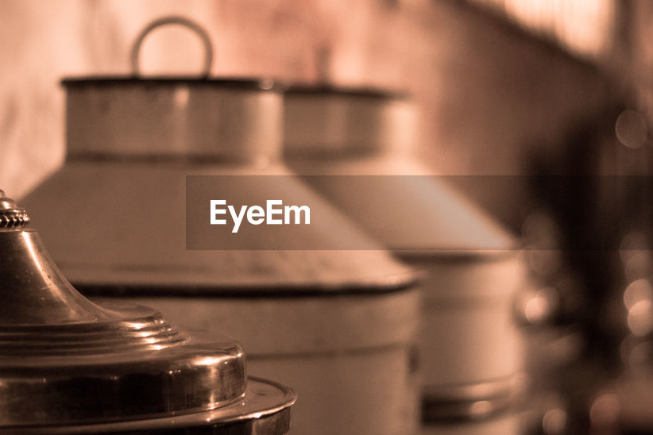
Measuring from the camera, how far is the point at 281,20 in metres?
2.39

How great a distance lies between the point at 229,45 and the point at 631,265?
268cm

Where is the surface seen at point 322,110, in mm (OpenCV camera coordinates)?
(-4, -106, 1237)

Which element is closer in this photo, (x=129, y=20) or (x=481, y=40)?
(x=129, y=20)

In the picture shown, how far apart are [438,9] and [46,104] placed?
2313mm

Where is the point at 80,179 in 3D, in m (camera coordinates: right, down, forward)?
(-0.19, -0.03, 0.95)

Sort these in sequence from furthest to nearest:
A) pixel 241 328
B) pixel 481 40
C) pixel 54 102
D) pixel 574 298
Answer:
pixel 481 40 > pixel 574 298 > pixel 54 102 > pixel 241 328

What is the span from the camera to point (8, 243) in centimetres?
61

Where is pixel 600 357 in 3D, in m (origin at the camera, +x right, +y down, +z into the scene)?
(0.89, 0.45, 4.03)

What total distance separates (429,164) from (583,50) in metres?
2.57

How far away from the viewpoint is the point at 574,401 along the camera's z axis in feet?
7.24

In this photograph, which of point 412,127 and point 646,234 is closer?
point 412,127

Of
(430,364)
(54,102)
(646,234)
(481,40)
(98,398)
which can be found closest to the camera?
(98,398)

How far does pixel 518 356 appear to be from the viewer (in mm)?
1373

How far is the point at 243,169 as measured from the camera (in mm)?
958

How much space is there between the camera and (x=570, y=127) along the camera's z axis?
5835mm

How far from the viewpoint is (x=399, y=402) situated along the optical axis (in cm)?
95

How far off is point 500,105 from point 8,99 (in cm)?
331

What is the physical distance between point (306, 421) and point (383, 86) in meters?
2.28

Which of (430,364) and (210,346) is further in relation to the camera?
(430,364)

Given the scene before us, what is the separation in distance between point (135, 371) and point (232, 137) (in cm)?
41

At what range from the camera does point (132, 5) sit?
1.69m

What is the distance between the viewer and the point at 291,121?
49.0 inches
